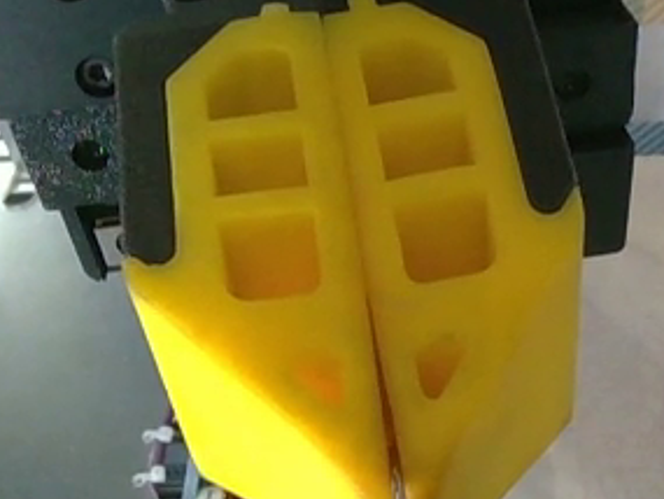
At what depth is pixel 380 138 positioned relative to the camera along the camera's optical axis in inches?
4.11

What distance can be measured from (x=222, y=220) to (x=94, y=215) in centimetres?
6.8

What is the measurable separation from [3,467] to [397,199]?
0.496 meters

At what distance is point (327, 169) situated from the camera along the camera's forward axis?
102 millimetres

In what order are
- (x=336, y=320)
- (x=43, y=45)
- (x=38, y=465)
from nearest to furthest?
(x=336, y=320), (x=43, y=45), (x=38, y=465)

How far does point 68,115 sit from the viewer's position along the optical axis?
0.145 meters

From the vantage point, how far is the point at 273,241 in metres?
0.100

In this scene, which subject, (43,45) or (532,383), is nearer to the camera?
(532,383)

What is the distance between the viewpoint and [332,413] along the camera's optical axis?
0.287 ft

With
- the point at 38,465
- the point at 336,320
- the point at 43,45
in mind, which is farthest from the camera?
the point at 38,465

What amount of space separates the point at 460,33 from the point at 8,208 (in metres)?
0.655

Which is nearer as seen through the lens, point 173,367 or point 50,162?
point 173,367

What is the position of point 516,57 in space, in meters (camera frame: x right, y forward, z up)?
(0.022, 0.110, 0.023)

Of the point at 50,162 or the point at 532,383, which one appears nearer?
the point at 532,383

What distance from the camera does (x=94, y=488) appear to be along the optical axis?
51.7 centimetres

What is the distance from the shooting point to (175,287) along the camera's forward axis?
0.314ft

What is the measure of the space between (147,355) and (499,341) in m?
0.517

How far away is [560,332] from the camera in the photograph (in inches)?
3.80

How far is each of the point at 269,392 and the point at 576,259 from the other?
0.035 meters

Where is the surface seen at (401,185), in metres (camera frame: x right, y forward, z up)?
(0.008, 0.100, 0.007)

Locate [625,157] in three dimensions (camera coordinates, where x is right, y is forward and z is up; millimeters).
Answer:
(50, 155, 16)

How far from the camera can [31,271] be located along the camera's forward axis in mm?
659
